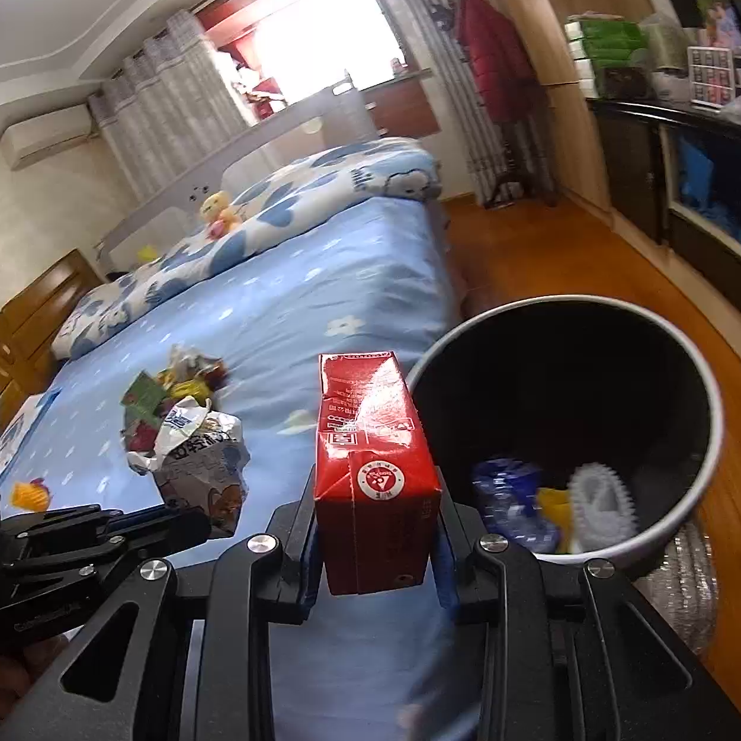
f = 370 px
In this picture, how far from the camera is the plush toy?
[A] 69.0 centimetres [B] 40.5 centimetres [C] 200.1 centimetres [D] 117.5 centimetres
[D] 117.5 centimetres

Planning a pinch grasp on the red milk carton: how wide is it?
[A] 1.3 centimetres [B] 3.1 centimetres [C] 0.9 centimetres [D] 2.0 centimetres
[B] 3.1 centimetres

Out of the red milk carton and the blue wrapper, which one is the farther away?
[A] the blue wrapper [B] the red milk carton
[A] the blue wrapper

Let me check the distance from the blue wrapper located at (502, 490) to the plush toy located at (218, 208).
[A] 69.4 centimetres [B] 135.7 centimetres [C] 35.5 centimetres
[B] 135.7 centimetres

